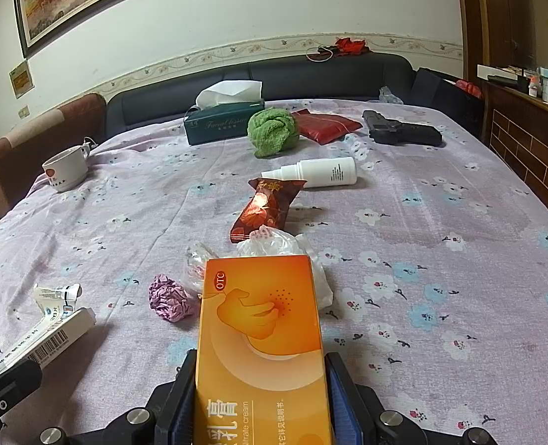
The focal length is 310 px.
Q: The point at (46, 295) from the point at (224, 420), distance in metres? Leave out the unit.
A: 0.173
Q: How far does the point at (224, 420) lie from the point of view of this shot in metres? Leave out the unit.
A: 0.080
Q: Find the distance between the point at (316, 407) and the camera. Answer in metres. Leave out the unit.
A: 0.084
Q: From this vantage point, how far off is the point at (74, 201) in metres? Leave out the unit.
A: 0.397
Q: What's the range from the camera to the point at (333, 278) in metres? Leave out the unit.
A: 0.206
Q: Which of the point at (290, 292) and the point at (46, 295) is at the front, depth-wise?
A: point at (290, 292)
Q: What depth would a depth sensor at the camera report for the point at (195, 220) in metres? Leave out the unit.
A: 0.297
